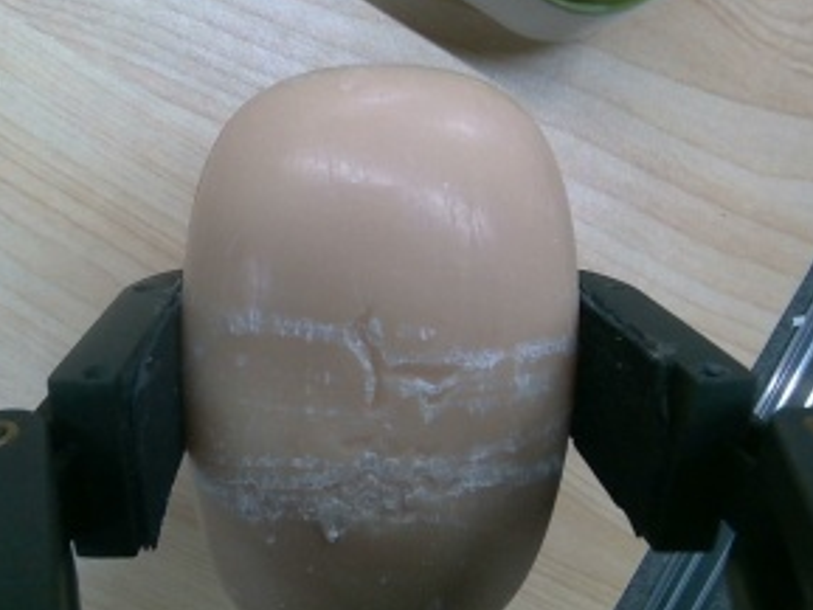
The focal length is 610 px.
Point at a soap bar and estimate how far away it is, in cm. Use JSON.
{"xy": [378, 268], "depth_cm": 7.4}
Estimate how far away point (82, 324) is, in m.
0.147
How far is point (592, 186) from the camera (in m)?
0.155
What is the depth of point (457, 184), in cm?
7.5
